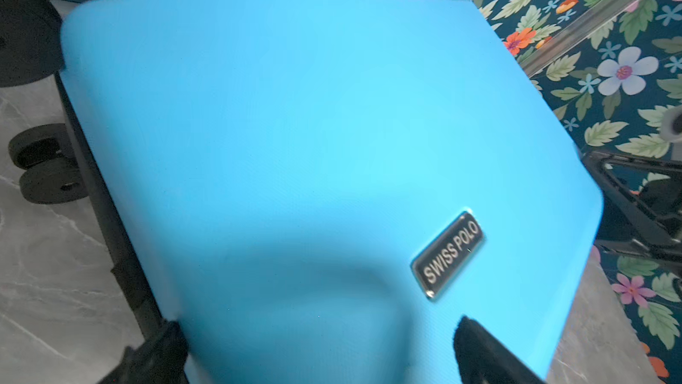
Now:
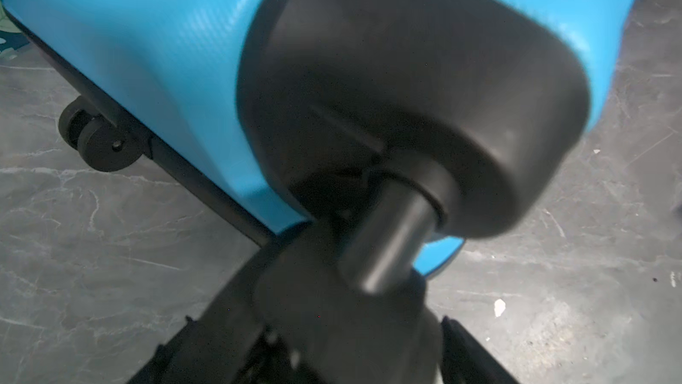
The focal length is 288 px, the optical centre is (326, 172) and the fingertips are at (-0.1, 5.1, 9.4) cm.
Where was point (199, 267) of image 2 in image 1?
[86, 359]
